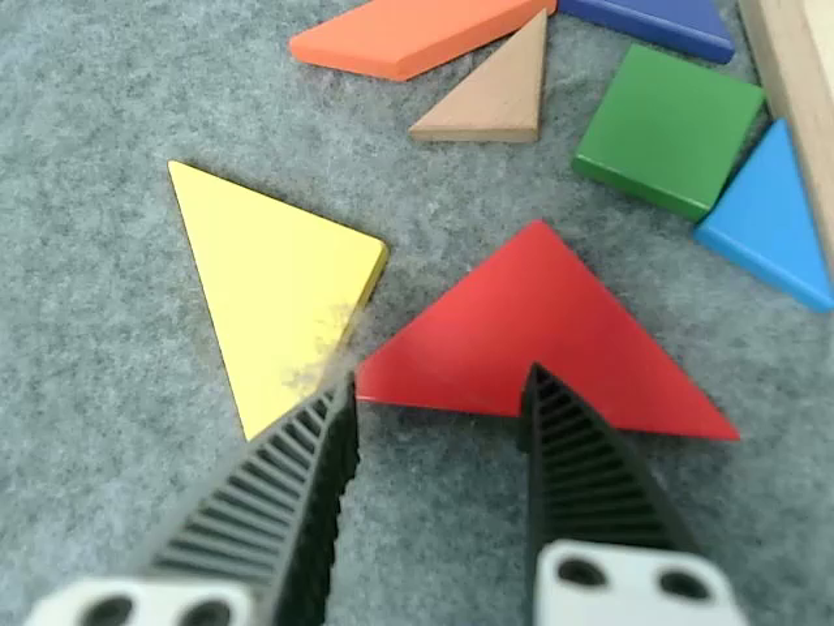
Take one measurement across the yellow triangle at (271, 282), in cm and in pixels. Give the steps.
Actual span ≈ 4.4 cm
Edge pixels: (205, 301), (386, 250)
Span in pixels = √((386 − 205)² + (301 − 250)²) = 188 px
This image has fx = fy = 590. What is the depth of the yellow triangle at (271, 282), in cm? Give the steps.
Depth = focal length × actual span / span in pixels = 590 × 4.4 / 188 = 13.8 cm
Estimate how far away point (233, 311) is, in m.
0.139
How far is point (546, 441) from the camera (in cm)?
10.0
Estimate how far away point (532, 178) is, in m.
0.147
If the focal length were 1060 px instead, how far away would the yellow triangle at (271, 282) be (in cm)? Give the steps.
Depth = focal length × actual span / span in pixels = 1060 × 4.4 / 188 = 24.8 cm
